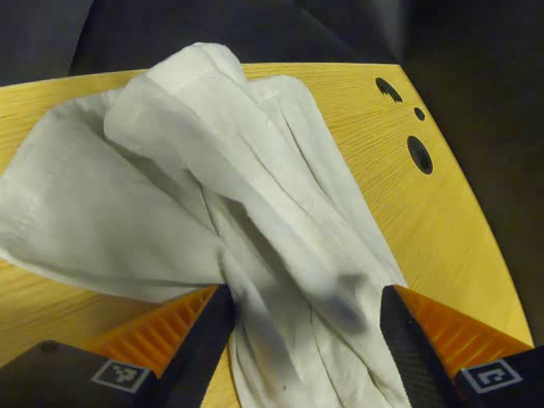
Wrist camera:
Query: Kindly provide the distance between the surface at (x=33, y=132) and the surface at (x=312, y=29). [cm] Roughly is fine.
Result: ~49 centimeters
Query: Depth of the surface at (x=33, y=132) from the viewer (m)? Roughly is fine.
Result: ~0.11 meters
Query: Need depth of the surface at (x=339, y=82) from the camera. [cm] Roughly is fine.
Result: ~31 centimeters
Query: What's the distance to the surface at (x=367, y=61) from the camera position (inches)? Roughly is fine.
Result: ~20 inches
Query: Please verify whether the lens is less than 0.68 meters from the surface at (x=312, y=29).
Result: yes
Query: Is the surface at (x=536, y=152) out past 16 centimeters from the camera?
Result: yes
